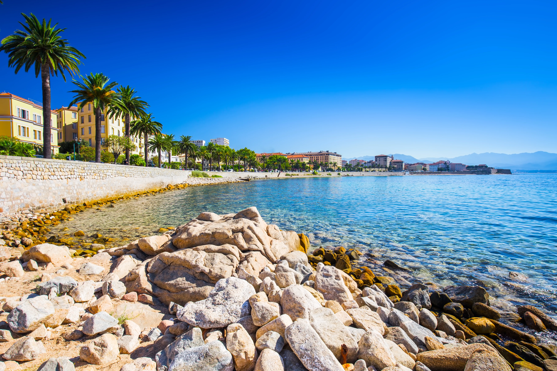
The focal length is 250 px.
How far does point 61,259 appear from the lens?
25.3 ft

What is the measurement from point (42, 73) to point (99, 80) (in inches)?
323

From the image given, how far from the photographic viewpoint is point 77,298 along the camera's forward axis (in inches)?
202

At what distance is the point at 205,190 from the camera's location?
45.0 m

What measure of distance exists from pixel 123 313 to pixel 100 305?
45 centimetres

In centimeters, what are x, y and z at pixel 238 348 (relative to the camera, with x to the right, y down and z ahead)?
(-53, 215, 331)

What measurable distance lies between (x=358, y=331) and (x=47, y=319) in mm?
5077

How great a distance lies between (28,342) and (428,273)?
10.2m

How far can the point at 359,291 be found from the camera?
659 centimetres

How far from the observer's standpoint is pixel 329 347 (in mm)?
3527

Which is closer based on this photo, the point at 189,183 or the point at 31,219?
the point at 31,219

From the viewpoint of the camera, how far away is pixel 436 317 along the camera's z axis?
5848 mm

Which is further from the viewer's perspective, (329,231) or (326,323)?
(329,231)

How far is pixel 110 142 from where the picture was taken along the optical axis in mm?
47914

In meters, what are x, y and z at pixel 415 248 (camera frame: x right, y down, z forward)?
(6.29, 2.90, 11.50)

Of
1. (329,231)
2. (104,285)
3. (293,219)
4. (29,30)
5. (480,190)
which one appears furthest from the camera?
(480,190)

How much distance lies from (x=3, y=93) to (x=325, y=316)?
6016cm

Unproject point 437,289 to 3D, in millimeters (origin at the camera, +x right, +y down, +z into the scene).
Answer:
(4825, 3181, 7643)

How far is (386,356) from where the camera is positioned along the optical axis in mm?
3331

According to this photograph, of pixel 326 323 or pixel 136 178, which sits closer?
pixel 326 323

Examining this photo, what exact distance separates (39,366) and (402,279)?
8825mm

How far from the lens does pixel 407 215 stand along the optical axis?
20.3 meters

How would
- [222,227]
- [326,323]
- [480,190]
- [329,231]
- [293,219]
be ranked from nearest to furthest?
[326,323] < [222,227] < [329,231] < [293,219] < [480,190]
